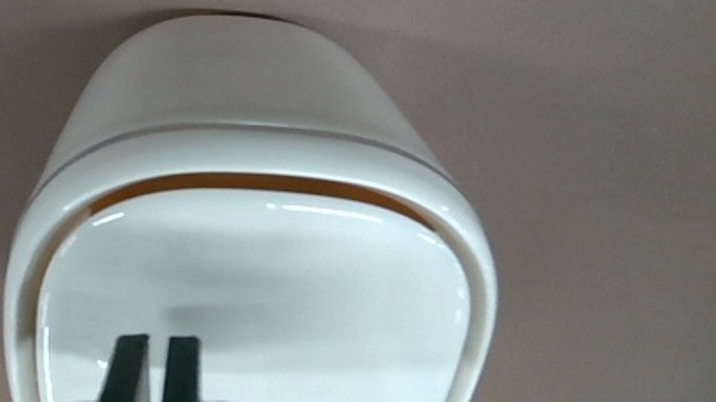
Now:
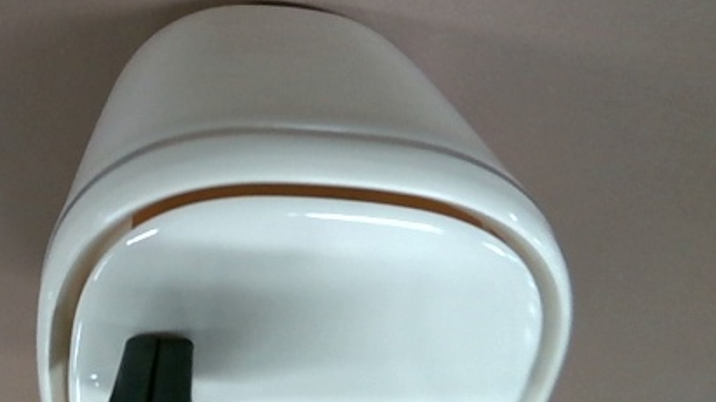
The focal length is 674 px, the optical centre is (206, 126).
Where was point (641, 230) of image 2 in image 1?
[591, 228]
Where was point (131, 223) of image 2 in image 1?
[85, 210]
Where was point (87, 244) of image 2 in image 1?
[46, 231]
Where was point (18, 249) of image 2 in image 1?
out of view
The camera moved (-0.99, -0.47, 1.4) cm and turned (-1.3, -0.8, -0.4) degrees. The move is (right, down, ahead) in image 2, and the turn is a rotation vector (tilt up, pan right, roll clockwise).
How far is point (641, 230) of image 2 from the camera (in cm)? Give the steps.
Same point in image 1: (591, 228)
Lens distortion: small
Corrected for the turn = (591, 228) rotated by (1.3, 0.8, 0.4) degrees = (602, 216)
Disparity in x = 602 - 641 = -39 px
Pixels from centre = 602 - 206 = 396 px
Depth = (focal length * move right - pixels from centre * move ahead) / disparity = (674 * (-0.99) - 396 * 1.4) / (-39) = (-667.26 - 554.4) / (-39) = -1221.66 / (-39) = 31.3 cm
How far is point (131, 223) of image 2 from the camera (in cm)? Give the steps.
Same point in image 1: (85, 210)
Lens distortion: small
Corrected for the turn = (85, 210) rotated by (1.3, 0.8, 0.4) degrees = (94, 194)
Disparity in x = 94 - 131 = -37 px
Pixels from centre = 94 - 206 = -112 px
Depth = (focal length * move right - pixels from centre * move ahead) / disparity = (674 * (-0.99) - (-112) * 1.4) / (-37) = (-667.26 - (-156.8)) / (-37) = -510.46 / (-37) = 13.8 cm
